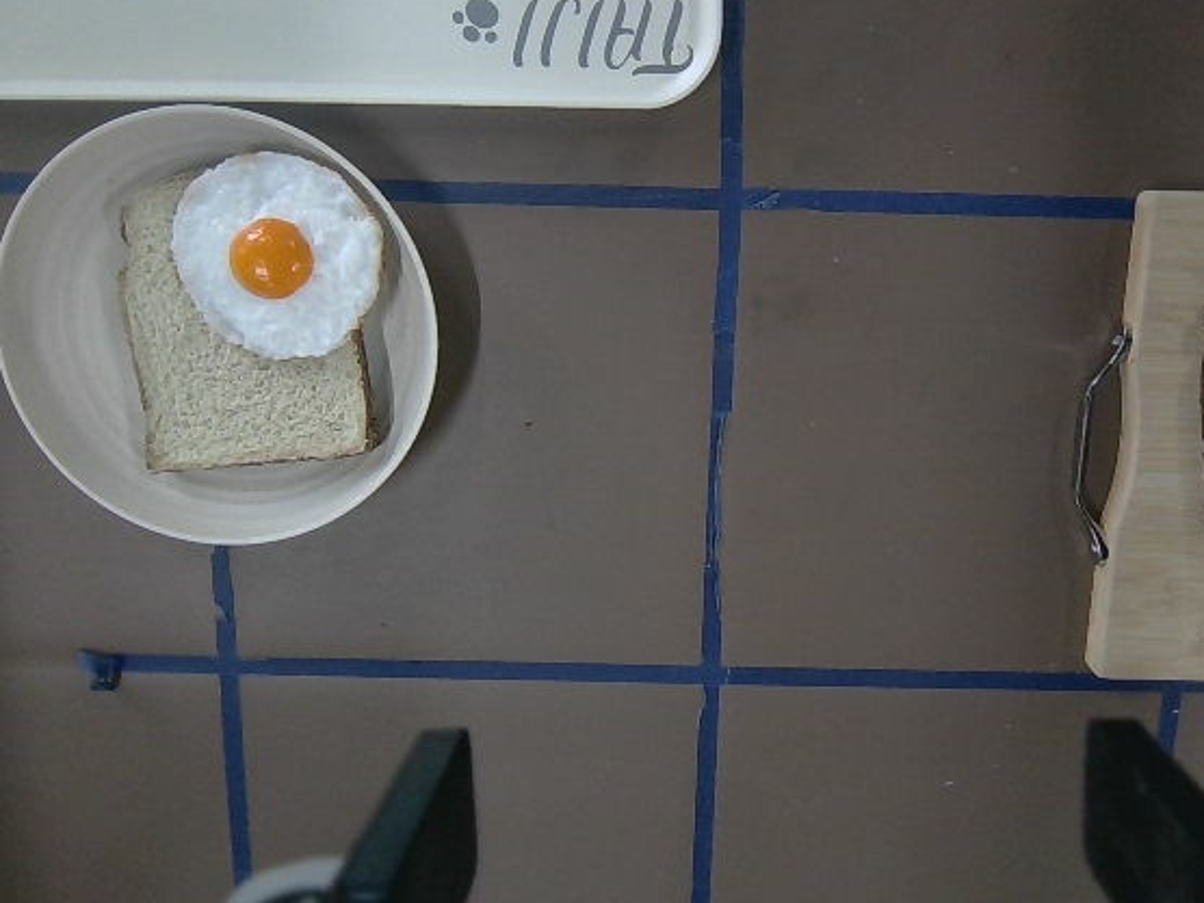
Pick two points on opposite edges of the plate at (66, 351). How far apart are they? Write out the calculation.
Actual size ≈ 19.9 cm
Edges: (218, 107), (218, 542)
Size in the image = 542 − 107 = 435 px
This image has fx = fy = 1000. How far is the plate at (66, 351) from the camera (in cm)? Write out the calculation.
Depth = focal length × actual size ÷ size in the image = 1000 × 19.9 ÷ 435 = 45.7 cm
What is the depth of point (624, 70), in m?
0.452
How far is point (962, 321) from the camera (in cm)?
47.7
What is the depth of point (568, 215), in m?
0.466
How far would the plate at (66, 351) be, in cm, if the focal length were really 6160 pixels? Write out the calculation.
Depth = focal length × actual size ÷ size in the image = 6160 × 19.9 ÷ 435 = 281.8 cm
